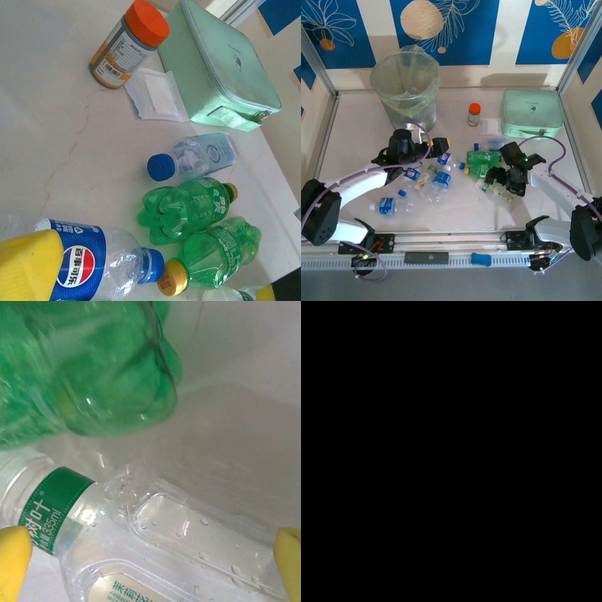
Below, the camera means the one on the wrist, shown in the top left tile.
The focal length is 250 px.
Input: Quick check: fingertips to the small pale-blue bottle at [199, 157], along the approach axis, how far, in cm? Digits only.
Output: 21.9
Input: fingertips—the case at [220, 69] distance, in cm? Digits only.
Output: 36.2
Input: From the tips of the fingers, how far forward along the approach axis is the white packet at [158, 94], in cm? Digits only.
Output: 33.2
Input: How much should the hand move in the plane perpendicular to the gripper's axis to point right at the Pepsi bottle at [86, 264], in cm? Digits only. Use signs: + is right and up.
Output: (-6.7, -7.4)
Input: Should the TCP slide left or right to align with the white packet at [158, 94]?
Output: left
